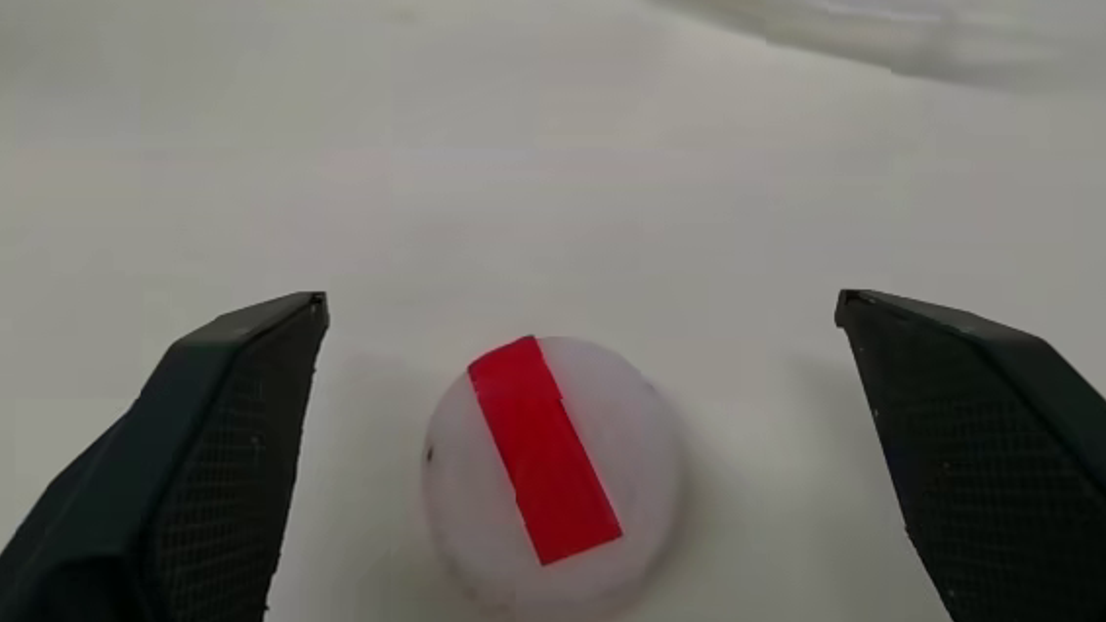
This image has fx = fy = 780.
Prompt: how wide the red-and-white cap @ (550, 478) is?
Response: 1.3in.

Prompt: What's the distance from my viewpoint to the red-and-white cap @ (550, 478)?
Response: 3.8in.

